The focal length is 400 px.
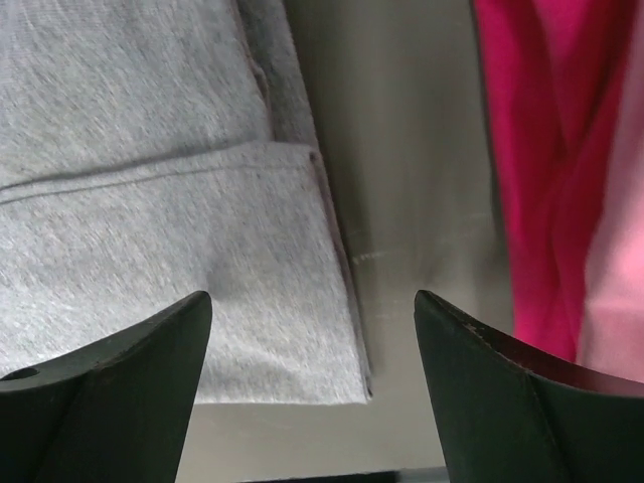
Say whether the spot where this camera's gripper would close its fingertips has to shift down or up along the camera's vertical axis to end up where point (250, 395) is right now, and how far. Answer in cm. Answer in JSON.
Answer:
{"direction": "down", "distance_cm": 5.4}

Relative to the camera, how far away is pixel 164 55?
102 millimetres

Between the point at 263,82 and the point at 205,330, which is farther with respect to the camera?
the point at 205,330

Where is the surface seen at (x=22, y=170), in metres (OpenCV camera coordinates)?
(-0.102, -0.025, 0.132)

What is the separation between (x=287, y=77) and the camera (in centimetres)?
10.9

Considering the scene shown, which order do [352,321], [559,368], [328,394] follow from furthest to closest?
[328,394] → [352,321] → [559,368]

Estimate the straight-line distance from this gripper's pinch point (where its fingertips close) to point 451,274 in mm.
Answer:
54

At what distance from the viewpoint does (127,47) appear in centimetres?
10.3

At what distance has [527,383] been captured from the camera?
70 mm

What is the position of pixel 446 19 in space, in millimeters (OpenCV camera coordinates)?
(31, -57, 98)

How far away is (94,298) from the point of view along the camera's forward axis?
0.540 feet

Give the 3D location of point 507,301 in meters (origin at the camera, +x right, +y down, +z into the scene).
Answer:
(0.074, 0.023, 0.156)

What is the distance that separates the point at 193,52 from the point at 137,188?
0.05 meters

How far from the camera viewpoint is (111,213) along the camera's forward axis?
0.461 ft

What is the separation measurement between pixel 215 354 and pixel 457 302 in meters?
0.12

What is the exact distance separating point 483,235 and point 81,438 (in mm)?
126

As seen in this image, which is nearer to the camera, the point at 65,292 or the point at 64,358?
the point at 64,358

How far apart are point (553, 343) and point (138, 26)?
17.0cm

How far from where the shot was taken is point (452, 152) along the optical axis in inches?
4.71

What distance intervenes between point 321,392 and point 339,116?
130 millimetres

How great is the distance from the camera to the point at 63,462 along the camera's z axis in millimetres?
63

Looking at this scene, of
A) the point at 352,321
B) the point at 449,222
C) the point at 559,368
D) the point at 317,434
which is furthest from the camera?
the point at 317,434

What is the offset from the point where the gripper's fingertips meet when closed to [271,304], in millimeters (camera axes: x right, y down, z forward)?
(-16, 3, 7)

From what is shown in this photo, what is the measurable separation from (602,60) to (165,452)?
13.9 centimetres

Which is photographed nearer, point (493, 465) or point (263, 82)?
point (493, 465)

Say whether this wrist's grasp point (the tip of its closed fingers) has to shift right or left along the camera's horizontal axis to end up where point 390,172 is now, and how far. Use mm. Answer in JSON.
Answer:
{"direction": "right", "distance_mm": 26}

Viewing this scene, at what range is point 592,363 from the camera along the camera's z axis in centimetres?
10.1
